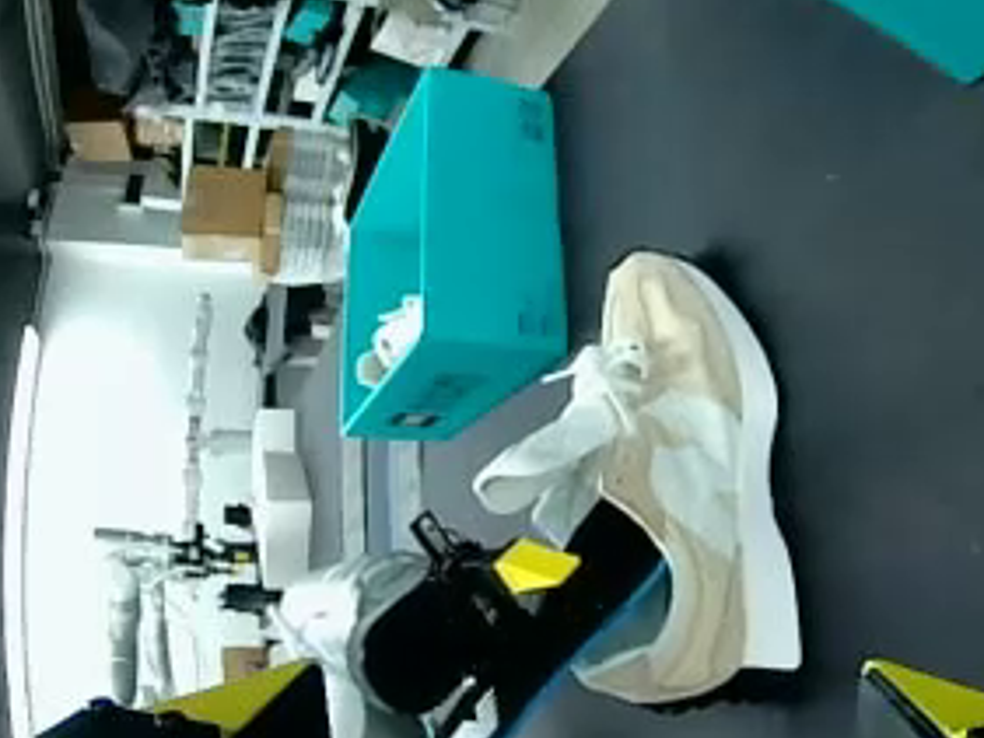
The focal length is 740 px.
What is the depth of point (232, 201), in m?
2.677
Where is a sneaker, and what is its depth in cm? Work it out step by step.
Location: (667, 421)
Edges: (477, 494), (767, 466)
Size in pixels = sqrt((767 - 477)^2 + (494 - 466)^2) = 291 px
Real size ≈ 16.5 cm
Depth = focal length * real size / size in pixels = 740 * 16.5 / 291 = 42.0 cm
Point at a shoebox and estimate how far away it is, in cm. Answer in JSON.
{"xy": [456, 225], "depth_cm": 63.5}
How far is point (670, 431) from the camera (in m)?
0.404
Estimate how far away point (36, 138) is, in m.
3.813
